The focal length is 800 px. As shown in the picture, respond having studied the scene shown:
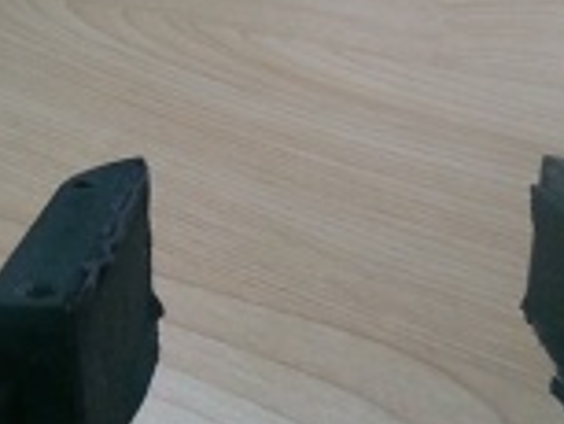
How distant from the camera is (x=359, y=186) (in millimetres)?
216

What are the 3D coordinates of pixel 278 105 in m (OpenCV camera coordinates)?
(-0.001, -0.033, 0.247)

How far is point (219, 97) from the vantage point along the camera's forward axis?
10.02 inches

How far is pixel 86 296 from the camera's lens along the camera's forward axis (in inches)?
2.95

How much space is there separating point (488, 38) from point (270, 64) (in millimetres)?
71

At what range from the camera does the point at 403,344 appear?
0.590 feet

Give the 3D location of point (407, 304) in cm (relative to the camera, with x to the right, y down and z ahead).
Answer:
(2.9, 2.1, 18.7)

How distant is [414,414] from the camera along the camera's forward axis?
0.550ft

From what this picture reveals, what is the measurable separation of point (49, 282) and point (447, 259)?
0.134 metres

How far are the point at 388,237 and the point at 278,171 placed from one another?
0.041 metres

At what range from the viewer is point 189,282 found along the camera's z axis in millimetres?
202

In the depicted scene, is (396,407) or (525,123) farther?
(525,123)

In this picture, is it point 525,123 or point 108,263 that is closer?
point 108,263

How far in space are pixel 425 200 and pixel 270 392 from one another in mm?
67

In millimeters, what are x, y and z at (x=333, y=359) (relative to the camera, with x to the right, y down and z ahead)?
(11, 33, 180)

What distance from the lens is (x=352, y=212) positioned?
0.210 metres

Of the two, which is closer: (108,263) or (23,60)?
(108,263)

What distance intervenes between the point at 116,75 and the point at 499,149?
0.132 meters

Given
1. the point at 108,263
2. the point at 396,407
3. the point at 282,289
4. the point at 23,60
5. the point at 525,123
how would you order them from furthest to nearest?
the point at 23,60 → the point at 525,123 → the point at 282,289 → the point at 396,407 → the point at 108,263

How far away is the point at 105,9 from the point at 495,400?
215 mm

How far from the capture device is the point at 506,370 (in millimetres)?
172

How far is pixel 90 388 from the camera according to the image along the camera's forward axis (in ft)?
0.251

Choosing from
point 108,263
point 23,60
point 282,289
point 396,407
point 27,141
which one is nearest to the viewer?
point 108,263
